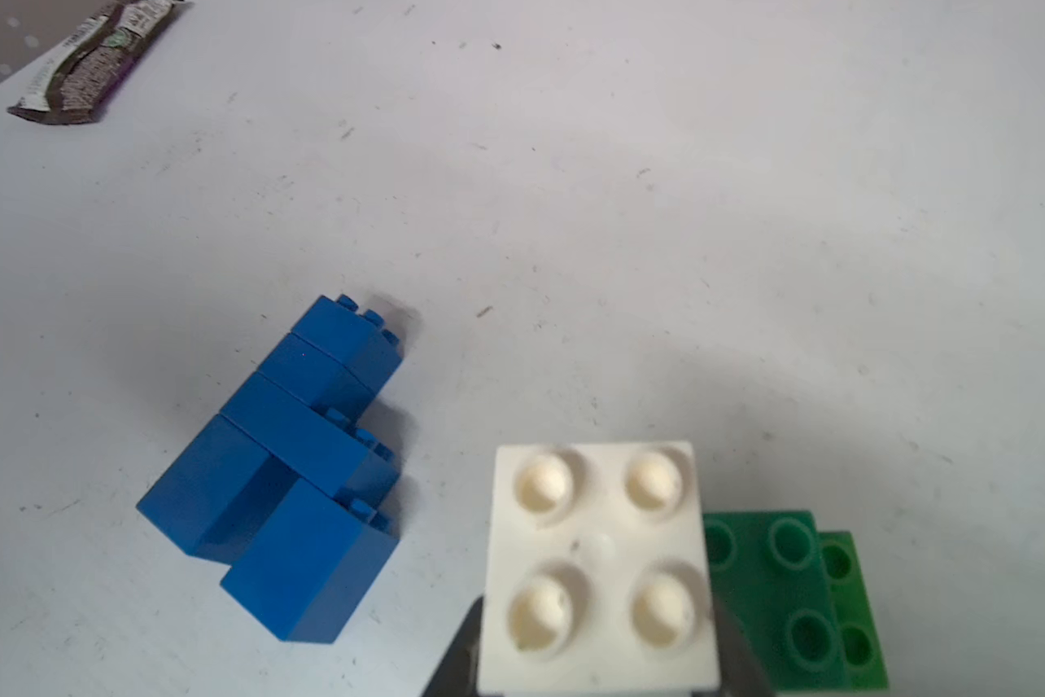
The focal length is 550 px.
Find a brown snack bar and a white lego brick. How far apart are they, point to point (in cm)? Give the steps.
Brown snack bar: at (89, 65), depth ≈ 36.9 cm
White lego brick: at (599, 585), depth ≈ 7.7 cm
Offset in the image plane ≈ 39.2 cm
Depth offset = 36.9 - 7.7 = 29.2 cm
Straight-line distance = √(offset in the image plane² + depth offset²) = √(39.2² + 29.2²) = 48.9 cm
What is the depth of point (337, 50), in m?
0.379
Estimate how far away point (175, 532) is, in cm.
19.2
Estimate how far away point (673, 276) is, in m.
0.263
